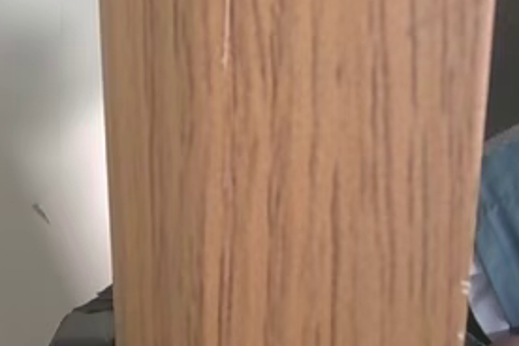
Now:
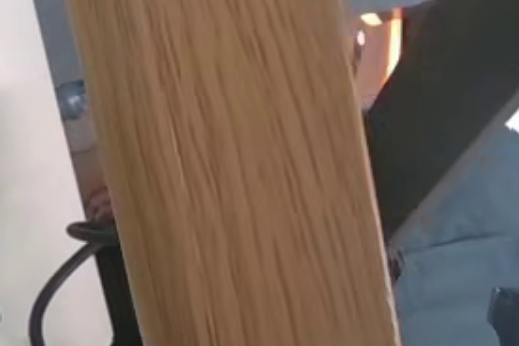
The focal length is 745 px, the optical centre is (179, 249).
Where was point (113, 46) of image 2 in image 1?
moved
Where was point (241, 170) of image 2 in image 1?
moved
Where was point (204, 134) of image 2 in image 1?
moved
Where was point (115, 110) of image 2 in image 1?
moved
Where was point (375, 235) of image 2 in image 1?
moved
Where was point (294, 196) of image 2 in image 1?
moved
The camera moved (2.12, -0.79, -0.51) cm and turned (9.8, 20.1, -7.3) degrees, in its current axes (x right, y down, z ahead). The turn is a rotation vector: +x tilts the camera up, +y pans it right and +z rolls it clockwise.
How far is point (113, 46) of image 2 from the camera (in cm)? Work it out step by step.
Same point in image 1: it moved, so can't triangulate
Depth ≈ 7.7 cm
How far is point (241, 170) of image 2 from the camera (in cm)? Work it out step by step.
Same point in image 1: it moved, so can't triangulate
Depth ≈ 7.5 cm
